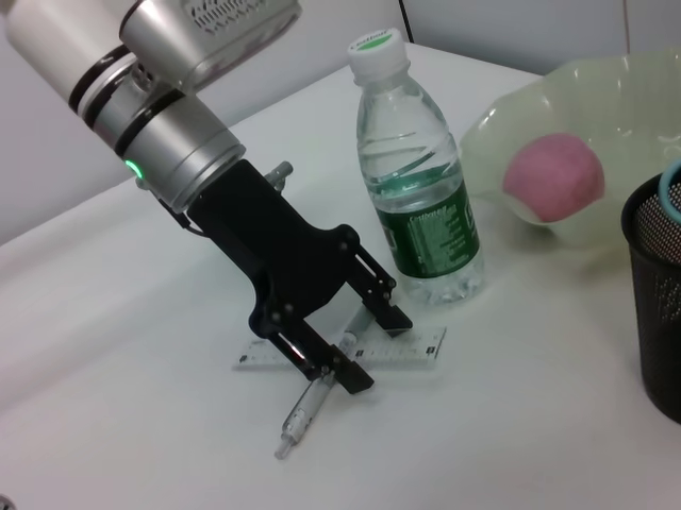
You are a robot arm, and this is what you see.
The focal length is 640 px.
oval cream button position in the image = not visible
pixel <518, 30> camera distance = 68.2 centimetres
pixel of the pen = <310, 408>
